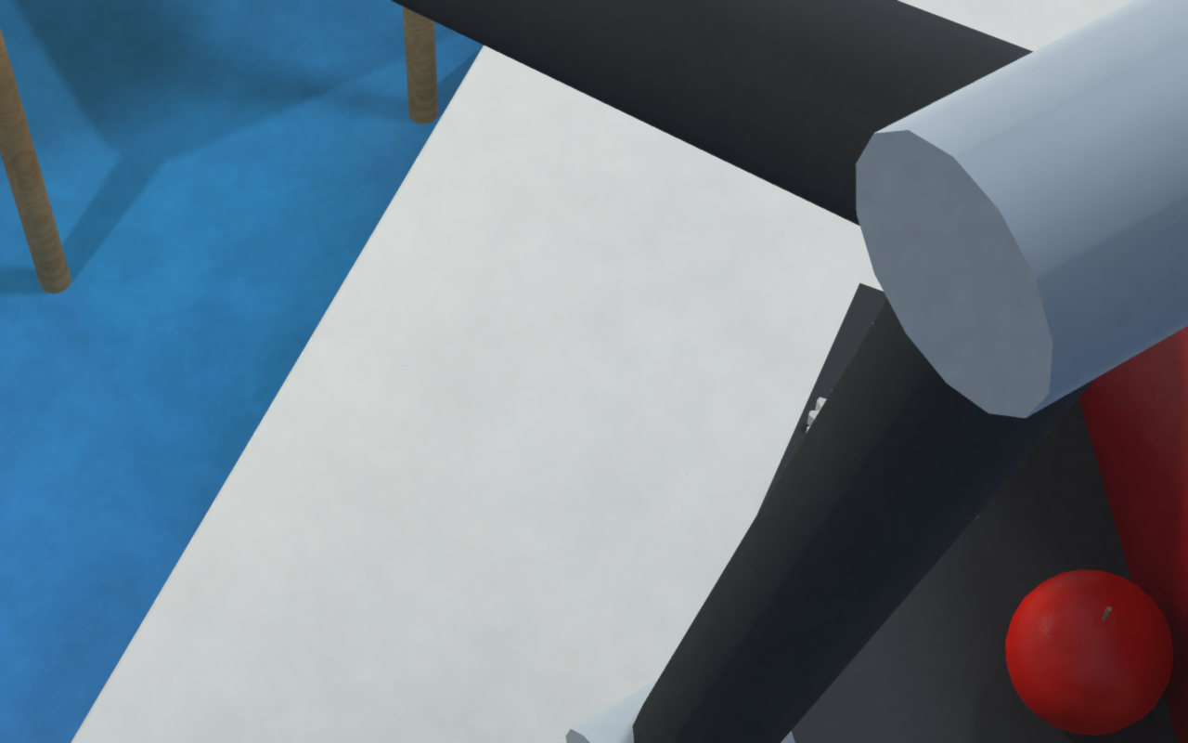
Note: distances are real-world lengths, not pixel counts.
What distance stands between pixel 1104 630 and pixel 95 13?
1.486 meters

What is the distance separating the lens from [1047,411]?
590mm

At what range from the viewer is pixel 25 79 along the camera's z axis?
89.91 inches

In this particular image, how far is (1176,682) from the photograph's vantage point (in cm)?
116.0

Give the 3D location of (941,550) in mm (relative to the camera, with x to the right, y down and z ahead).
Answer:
(102, 52, 705)

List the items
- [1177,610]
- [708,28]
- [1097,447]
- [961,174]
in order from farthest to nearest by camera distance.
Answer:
[1097,447] → [1177,610] → [708,28] → [961,174]

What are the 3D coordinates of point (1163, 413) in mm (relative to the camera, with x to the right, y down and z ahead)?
(270, 20, 1137)

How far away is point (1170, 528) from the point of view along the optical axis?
3.754ft

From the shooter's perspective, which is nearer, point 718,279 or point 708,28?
point 708,28

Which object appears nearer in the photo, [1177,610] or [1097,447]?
[1177,610]

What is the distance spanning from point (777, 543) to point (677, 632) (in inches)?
18.13

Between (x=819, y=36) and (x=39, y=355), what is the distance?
164.3 cm

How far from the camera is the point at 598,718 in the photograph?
1.029m

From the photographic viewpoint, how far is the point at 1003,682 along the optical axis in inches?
46.51

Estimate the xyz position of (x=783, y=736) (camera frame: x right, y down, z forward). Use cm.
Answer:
(7.3, 14.0, 92.2)

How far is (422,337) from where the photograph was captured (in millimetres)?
1279

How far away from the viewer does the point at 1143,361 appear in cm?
115.8

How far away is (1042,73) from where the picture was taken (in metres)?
0.521

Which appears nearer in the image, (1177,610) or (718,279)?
(1177,610)

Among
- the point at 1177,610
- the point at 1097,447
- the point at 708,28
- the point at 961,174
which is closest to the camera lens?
the point at 961,174

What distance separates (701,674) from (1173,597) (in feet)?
1.212

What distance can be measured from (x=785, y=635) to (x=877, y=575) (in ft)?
0.257

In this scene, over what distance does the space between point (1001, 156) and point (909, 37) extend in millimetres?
68
